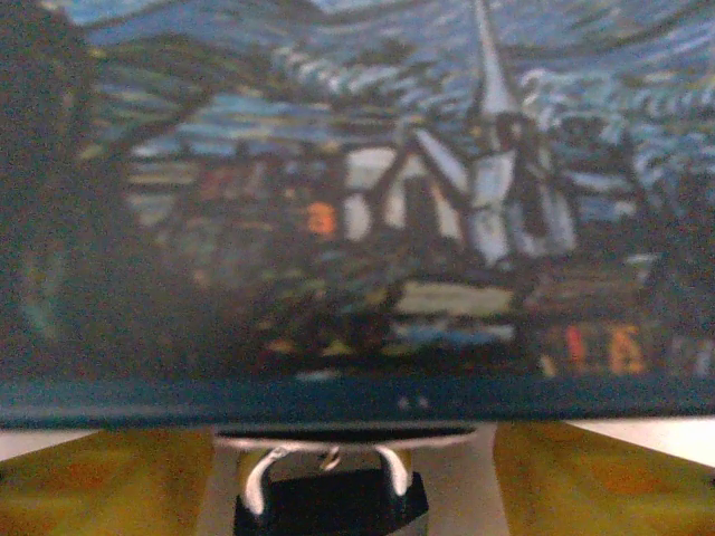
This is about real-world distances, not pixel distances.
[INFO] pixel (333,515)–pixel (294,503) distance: 8 mm.
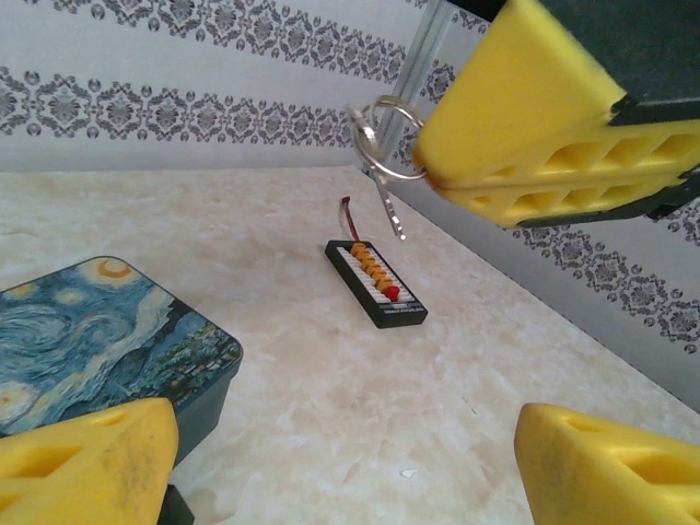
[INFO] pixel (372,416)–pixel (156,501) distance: 298 mm.
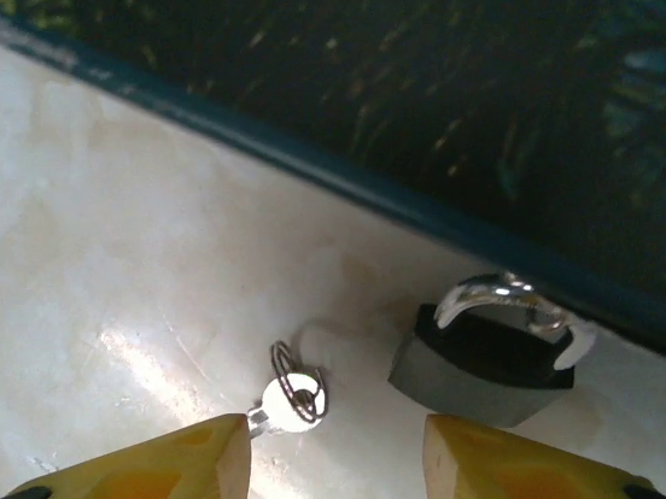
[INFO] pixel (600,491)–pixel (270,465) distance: 84 mm.
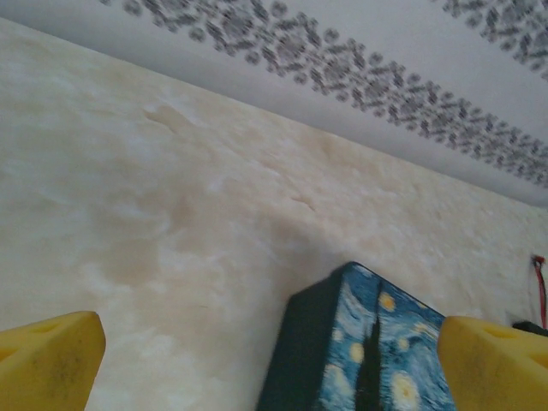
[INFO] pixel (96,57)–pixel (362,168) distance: 314 mm.
